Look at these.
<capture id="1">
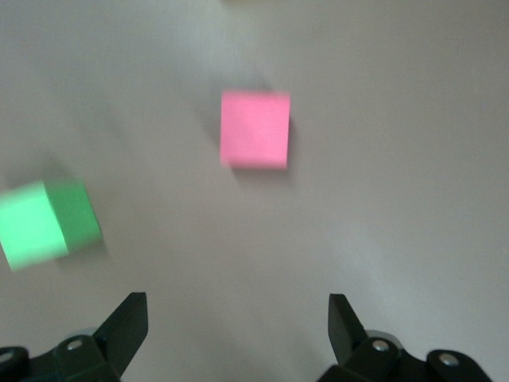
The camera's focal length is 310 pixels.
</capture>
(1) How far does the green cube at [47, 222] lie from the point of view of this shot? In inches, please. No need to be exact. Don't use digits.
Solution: Eleven inches
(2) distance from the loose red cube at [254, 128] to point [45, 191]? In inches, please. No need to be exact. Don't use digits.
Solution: Eight inches
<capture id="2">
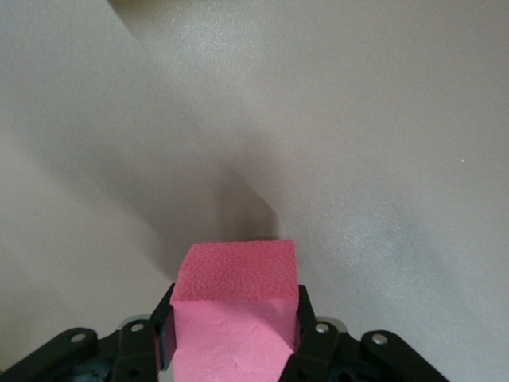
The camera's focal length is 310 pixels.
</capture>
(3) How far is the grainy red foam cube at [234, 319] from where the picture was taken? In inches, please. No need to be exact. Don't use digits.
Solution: Five inches
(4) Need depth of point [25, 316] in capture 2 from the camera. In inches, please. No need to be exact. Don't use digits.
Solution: Nine inches
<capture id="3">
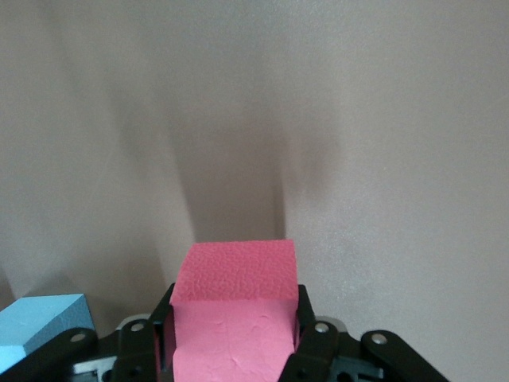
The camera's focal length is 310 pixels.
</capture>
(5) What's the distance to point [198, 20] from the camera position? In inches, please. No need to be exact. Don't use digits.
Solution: Seven inches
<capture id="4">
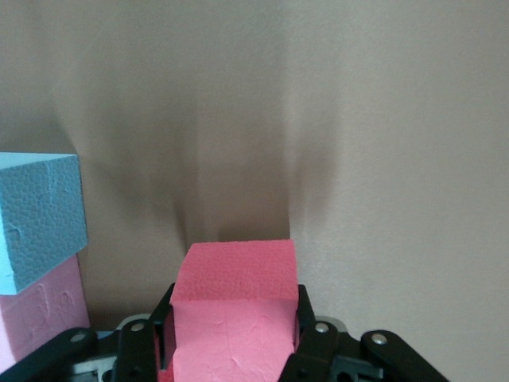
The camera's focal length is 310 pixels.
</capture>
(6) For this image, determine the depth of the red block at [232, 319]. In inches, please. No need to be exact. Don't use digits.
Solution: Five inches
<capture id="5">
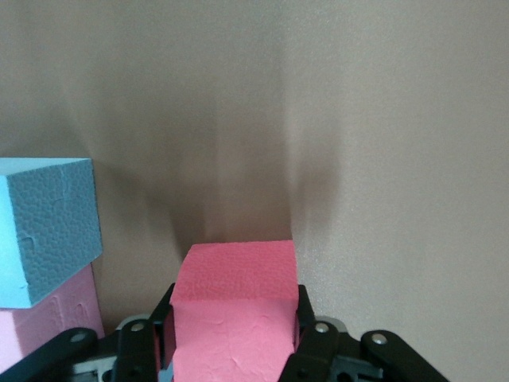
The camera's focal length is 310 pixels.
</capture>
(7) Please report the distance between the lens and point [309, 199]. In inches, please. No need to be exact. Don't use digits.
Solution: Seven inches
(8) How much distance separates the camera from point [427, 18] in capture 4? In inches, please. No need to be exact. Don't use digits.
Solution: Six inches
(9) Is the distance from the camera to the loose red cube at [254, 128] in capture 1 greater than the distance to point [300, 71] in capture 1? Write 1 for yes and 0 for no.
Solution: 0
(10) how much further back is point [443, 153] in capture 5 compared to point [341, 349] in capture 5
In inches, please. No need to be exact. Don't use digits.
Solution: Two inches
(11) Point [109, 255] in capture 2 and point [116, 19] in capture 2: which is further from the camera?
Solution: Point [109, 255] in capture 2
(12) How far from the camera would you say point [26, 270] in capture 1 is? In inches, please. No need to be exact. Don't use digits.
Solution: Fourteen inches
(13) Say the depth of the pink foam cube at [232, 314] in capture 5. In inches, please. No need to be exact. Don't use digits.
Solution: Five inches
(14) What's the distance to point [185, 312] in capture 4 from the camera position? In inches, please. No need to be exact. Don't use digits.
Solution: Five inches
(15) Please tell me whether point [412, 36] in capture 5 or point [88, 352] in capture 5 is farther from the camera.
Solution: Point [412, 36] in capture 5
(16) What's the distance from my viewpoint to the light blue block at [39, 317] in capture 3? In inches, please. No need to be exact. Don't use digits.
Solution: Nine inches
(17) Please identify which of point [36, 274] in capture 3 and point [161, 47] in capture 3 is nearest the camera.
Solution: Point [161, 47] in capture 3
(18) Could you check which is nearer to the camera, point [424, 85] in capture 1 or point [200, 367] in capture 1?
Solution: Point [424, 85] in capture 1
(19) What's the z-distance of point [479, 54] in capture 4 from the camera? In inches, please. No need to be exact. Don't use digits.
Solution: Six inches
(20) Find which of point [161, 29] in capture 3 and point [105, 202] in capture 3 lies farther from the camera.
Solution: Point [105, 202] in capture 3
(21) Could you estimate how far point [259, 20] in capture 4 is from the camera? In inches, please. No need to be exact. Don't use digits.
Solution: Six inches
